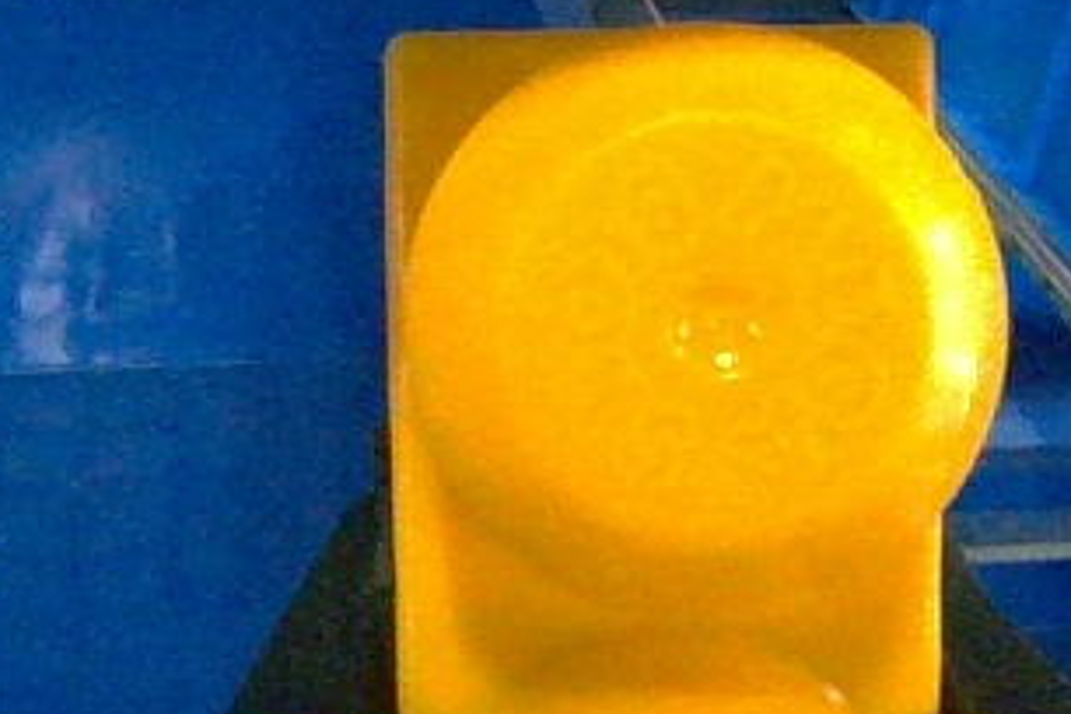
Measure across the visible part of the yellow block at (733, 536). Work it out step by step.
Actual size ≈ 2.8 cm
Endpoints: (392, 538), (941, 536)
Apparent size = √((941 - 392)² + (538 - 536)²) = 549 px
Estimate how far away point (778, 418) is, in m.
0.065
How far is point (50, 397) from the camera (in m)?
0.540
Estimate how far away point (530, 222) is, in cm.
6.5
